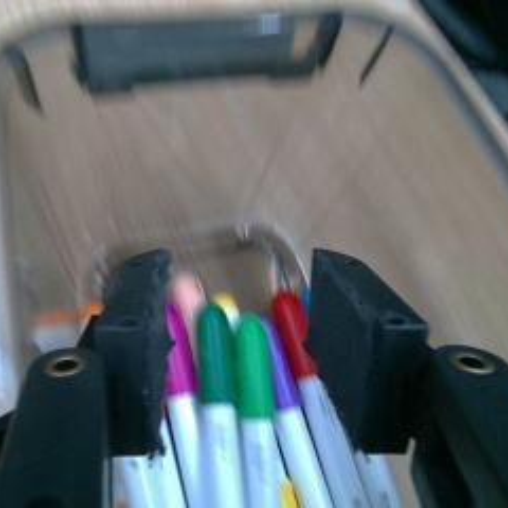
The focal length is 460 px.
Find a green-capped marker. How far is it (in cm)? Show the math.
Pixel: (214, 333)
Edge pixels: (214, 305), (218, 400)
Apparent span = √((218 − 214)² + (400 − 305)²) = 95 px
Actual span ≈ 4.3 cm
Distance from the camera = focal length × actual span / apparent span = 460 × 4.3 / 95 = 20.8 cm
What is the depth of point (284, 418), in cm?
21.0
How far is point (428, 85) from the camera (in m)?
0.17
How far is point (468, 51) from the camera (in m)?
1.36
